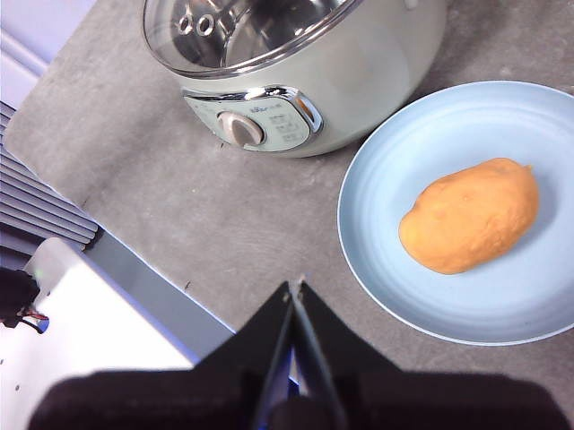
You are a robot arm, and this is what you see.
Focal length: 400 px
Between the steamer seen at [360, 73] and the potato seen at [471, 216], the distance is 5.0 inches.
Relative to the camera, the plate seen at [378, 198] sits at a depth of 13.4 inches.
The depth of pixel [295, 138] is 12.8 inches.
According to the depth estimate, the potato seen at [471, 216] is 9.9 inches from the camera.
